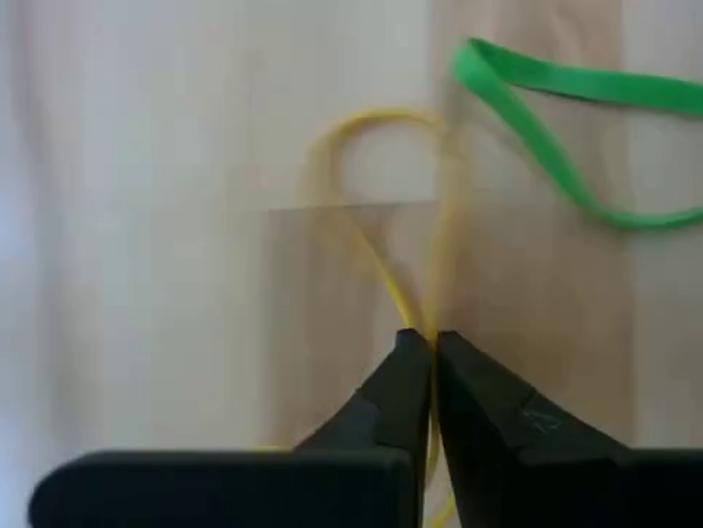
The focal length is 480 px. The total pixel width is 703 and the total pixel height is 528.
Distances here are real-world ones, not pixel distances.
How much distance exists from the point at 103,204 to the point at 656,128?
0.132m

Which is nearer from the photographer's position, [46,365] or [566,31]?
[566,31]

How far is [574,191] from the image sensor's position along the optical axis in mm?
103

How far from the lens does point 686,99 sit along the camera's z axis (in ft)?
0.320

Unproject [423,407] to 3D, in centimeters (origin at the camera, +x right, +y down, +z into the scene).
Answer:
(1.1, 2.1, 7.0)

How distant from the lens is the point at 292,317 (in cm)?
11.5

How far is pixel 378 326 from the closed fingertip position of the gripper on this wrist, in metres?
0.014

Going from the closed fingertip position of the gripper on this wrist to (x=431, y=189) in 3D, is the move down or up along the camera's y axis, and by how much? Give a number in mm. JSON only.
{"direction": "up", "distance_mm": 37}

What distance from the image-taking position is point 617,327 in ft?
0.336

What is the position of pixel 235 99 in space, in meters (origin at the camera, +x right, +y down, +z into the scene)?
(-0.028, -0.039, 0.116)

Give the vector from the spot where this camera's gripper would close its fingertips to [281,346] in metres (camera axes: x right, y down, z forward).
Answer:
(-0.035, 0.000, 0.008)

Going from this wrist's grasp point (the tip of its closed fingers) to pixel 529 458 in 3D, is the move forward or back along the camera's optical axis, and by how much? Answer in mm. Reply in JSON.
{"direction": "back", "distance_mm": 55}

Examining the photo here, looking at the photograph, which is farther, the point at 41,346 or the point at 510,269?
the point at 41,346

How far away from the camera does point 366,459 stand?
3.5 centimetres

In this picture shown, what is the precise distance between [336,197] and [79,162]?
0.065 meters

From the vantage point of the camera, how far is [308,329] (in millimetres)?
115

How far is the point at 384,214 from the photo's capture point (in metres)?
0.111

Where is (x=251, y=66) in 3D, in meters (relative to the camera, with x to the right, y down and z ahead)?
(-0.024, -0.047, 0.115)

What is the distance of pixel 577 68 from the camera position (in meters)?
0.102

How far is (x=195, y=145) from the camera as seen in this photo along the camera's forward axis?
0.118 m

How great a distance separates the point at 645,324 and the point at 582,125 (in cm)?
4.7

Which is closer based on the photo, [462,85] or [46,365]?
[462,85]

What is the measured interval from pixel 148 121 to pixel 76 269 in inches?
1.63

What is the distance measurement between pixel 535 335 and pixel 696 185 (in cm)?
4.8

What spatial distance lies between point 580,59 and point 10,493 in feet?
0.583
